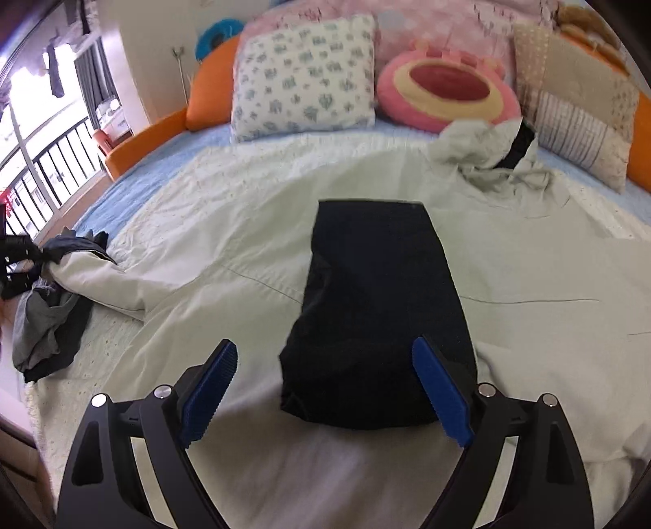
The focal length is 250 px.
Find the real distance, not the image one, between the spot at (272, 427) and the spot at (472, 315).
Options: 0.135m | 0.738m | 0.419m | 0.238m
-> 0.135m
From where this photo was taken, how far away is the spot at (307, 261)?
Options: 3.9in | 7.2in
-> 7.2in
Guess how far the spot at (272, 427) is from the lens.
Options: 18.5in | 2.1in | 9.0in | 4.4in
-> 4.4in
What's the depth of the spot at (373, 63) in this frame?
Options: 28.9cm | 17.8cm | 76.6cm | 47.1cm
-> 47.1cm
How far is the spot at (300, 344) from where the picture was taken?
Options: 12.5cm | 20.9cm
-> 12.5cm
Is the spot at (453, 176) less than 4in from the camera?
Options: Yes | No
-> No
